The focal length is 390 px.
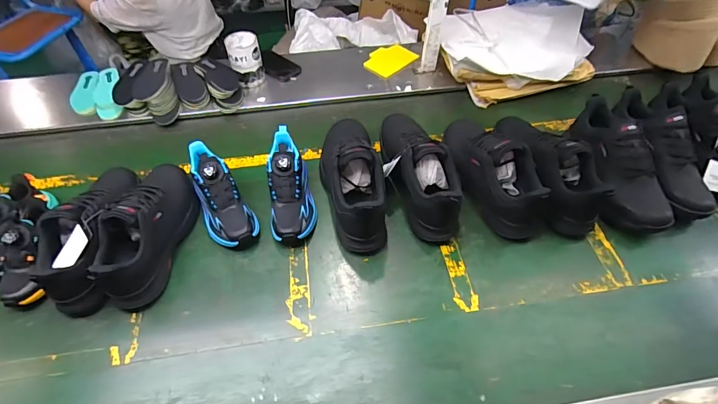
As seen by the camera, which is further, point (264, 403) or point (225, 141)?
point (225, 141)

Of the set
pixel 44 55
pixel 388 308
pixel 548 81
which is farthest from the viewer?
pixel 44 55

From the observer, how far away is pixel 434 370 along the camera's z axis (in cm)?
64.4

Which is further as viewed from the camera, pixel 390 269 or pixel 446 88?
pixel 446 88

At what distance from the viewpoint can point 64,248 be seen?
68.0 centimetres

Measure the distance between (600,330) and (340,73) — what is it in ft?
2.922

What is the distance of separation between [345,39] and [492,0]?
618mm

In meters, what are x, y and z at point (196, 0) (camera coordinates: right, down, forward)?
(-0.733, -0.906, 1.743)

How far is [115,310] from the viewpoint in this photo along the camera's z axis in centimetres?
70.0

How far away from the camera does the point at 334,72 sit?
1.132 m

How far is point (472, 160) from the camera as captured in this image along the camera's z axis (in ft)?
2.596

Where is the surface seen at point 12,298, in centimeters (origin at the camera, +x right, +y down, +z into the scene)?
(-60.8, 17.0, 67.9)

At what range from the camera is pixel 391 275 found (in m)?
0.745

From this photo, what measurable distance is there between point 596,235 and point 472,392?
0.429 meters

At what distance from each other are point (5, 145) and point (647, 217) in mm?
1710

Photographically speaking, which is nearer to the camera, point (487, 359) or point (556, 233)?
point (487, 359)

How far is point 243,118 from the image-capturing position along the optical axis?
1040 mm

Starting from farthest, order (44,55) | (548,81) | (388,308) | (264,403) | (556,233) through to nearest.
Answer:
(44,55)
(548,81)
(556,233)
(388,308)
(264,403)

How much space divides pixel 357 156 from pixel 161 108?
60.0 cm

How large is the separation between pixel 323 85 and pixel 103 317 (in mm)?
764

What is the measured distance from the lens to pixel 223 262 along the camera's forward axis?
763 millimetres

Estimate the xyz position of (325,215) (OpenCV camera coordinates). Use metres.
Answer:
(-0.070, 0.029, 0.820)

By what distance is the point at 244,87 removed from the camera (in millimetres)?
1068
